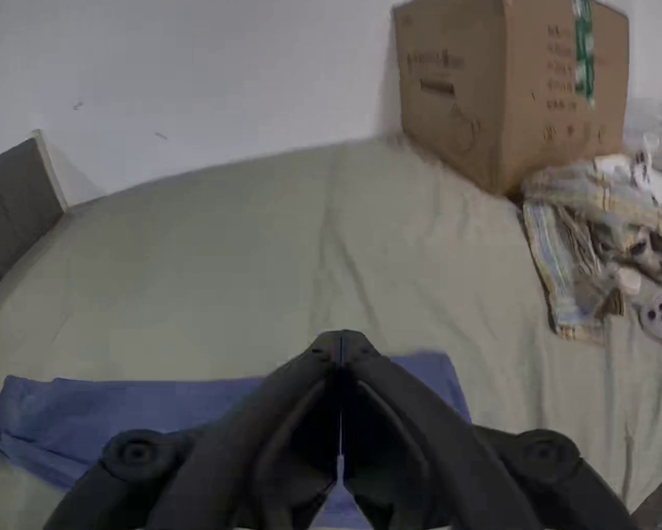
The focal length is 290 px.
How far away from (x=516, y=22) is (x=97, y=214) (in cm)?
130.9

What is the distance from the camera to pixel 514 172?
0.54 m

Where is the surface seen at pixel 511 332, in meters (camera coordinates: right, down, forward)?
(0.224, 0.093, 0.320)

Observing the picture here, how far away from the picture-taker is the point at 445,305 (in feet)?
1.24

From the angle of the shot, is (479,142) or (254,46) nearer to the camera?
(479,142)

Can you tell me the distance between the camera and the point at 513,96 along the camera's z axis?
441mm

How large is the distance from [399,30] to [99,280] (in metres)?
1.15

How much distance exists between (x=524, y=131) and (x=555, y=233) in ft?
0.79

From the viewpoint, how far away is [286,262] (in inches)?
19.48

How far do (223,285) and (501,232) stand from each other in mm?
497

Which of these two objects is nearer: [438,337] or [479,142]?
[438,337]

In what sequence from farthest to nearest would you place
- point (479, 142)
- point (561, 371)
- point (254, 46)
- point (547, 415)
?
point (254, 46) → point (479, 142) → point (561, 371) → point (547, 415)

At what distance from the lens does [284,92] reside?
889 mm

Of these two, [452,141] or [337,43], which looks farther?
[337,43]

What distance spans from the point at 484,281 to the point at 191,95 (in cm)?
103.4

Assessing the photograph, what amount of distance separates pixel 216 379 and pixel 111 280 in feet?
1.24

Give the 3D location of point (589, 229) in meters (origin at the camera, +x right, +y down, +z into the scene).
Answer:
(0.436, -0.038, 0.366)

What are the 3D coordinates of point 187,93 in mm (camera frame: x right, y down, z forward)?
(-513, -574, 822)

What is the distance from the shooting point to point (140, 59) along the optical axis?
704mm

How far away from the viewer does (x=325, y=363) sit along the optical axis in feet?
0.30

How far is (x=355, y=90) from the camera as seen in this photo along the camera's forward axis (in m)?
0.92

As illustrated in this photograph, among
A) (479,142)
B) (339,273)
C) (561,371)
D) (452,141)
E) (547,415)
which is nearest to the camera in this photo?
(547,415)

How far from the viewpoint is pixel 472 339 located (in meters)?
0.33
